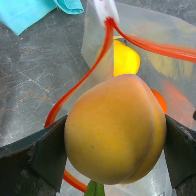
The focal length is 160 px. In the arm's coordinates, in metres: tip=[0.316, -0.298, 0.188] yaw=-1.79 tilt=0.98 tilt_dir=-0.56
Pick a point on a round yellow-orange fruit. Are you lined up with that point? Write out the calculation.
Round yellow-orange fruit: at (116, 128)
Where the gripper would land, going straight down: (115, 118)
Gap right in the picture ≈ -0.021 m
Gap up in the picture ≈ -0.002 m
Picture right, in the arm's axes = (cos(yaw), sin(yaw)) = (cos(-1.79), sin(-1.79)) = (-0.217, -0.976)
Picture up, in the arm's axes = (-sin(yaw), cos(yaw)) = (0.976, -0.217)
Move = gap right × picture right + gap up × picture up = -0.021 × (-0.217, -0.976) + (-0.002) × (0.976, -0.217) = (0.003, 0.021) m
Target = tip + move = (0.316, -0.298) + (0.003, 0.021) = (0.319, -0.277) m
Distance to move = √(0.003² + 0.021²) = 0.021 m
Lined up (within 0.02 m)? 0.021 ≥ 0.02, so no
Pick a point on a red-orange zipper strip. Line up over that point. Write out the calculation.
Red-orange zipper strip: at (81, 83)
Where the gripper would land, going straight down: (115, 118)
Gap right in the picture ≈ 0.007 m, ignoring height (the point only appears left of the landing spot because of the viewpoint)
Gap up in the picture ≈ 0.050 m
Picture right, in the arm's axes = (cos(yaw), sin(yaw)) = (cos(-1.79), sin(-1.79)) = (-0.217, -0.976)
Picture up, in the arm's axes = (-sin(yaw), cos(yaw)) = (0.976, -0.217)
Move = gap right × picture right + gap up × picture up = 0.007 × (-0.217, -0.976) + 0.050 × (0.976, -0.217) = (0.047, -0.018) m
Target = tip + move = (0.316, -0.298) + (0.047, -0.018) = (0.363, -0.316) m
Distance to move = √(0.047² + (-0.018)²) = 0.050 m
Lined up already (within 0.02 m)? 0.050 ≥ 0.02, so no
